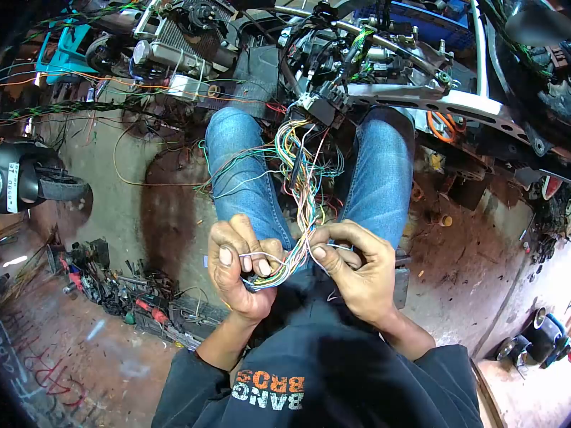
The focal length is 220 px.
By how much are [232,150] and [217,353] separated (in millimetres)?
346

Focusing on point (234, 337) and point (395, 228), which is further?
point (395, 228)

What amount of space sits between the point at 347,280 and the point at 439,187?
2.804 feet

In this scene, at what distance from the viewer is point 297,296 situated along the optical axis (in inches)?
16.09

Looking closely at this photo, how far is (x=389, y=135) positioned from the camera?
0.324m

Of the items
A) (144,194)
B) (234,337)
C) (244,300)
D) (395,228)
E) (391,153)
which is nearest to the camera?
(244,300)

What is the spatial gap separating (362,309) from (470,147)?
498mm

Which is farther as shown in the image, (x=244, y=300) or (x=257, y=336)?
(x=257, y=336)

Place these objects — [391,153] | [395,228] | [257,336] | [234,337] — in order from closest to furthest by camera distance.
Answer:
[234,337]
[391,153]
[395,228]
[257,336]

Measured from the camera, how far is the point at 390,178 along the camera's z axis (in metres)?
0.345

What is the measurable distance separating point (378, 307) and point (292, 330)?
174mm

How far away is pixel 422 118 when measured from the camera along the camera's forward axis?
0.402m

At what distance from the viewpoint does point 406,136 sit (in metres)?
0.322

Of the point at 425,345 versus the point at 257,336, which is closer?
the point at 425,345

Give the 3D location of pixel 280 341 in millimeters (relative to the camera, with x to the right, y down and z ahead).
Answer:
(-12, 213, 324)

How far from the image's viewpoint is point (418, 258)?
87.6 centimetres

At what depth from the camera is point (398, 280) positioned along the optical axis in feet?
1.942

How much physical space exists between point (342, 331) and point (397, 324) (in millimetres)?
101

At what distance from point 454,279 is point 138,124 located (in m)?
1.854

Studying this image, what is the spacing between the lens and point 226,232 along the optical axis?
0.624ft

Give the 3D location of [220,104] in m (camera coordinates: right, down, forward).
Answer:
(-0.208, -0.342, 0.608)

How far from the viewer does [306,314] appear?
0.398 m

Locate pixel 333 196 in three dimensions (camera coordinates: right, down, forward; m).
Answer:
(0.175, -0.063, 0.795)
